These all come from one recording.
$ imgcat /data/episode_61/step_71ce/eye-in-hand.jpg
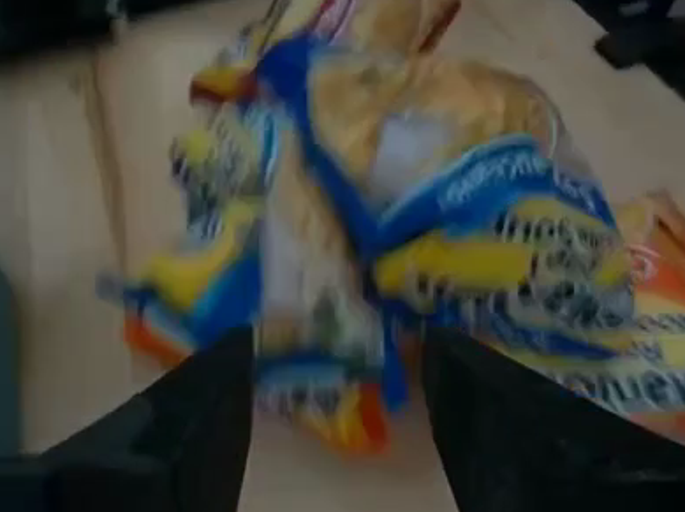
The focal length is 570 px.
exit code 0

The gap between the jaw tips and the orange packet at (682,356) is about 16.1 centimetres.
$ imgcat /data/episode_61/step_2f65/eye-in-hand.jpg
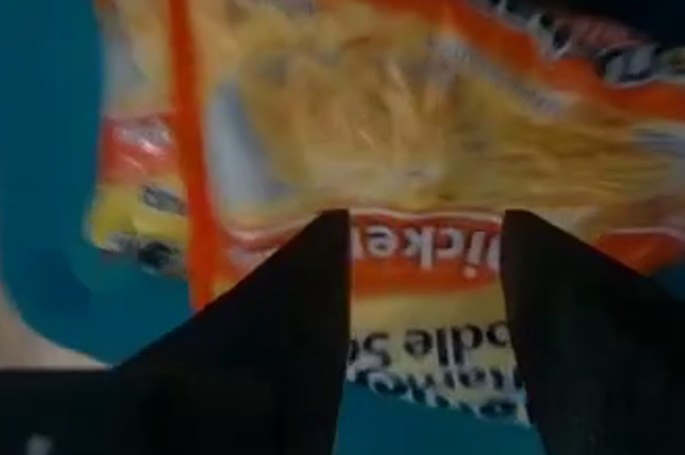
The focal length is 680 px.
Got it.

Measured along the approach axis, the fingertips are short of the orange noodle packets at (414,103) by 1.4 centimetres.
